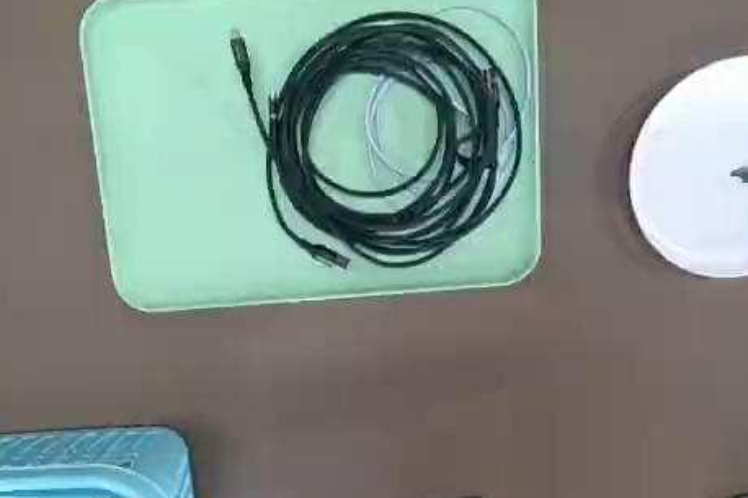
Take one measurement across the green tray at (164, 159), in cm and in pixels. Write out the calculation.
True span: about 38.2 cm
Edges: (95, 155), (538, 121)
Apparent span = sqrt((538 - 95)^2 + (155 - 121)^2) = 444 px
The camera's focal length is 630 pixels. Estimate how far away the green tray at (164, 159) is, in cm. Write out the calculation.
Depth = focal length * true span / apparent span = 630 * 38.2 / 444 = 54.2 cm
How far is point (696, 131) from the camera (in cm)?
53.9
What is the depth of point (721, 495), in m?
0.61
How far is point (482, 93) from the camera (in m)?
0.52
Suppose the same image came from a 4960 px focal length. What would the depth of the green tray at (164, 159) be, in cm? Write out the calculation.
Depth = focal length * true span / apparent span = 4960 * 38.2 / 444 = 426.7 cm
